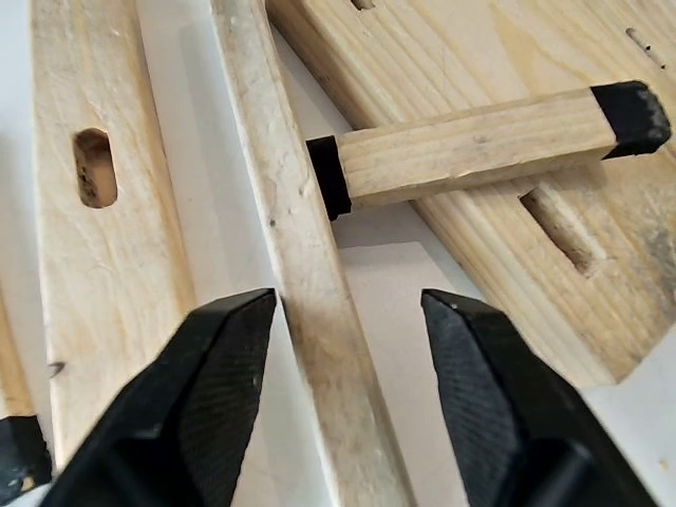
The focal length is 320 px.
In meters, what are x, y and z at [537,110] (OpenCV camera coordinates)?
(0.072, -0.062, 0.120)

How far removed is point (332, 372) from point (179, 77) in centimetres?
14.8

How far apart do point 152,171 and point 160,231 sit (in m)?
0.023

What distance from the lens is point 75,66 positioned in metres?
0.114

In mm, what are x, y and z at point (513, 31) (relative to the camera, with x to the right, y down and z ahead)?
(79, -115, 150)

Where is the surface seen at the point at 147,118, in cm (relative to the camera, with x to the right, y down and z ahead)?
(-7.3, -5.8, 11.8)

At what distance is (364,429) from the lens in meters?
0.084

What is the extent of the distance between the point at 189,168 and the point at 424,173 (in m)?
0.094

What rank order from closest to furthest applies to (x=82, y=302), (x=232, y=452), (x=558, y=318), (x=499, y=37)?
(x=232, y=452) → (x=82, y=302) → (x=558, y=318) → (x=499, y=37)

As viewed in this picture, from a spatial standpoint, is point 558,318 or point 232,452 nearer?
point 232,452

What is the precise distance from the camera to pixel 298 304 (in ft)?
0.307

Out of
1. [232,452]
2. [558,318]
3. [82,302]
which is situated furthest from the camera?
[558,318]

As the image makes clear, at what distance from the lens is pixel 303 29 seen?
146 mm

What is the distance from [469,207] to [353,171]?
1.88 inches

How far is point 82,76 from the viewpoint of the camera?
11.4 centimetres

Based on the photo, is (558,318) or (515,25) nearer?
(558,318)

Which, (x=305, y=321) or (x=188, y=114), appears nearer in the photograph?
(x=305, y=321)

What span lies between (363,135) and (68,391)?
116 millimetres

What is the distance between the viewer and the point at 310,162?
0.346 feet

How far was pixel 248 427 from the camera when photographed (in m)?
0.077

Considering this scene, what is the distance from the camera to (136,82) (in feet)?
0.392

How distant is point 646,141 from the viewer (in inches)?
4.65
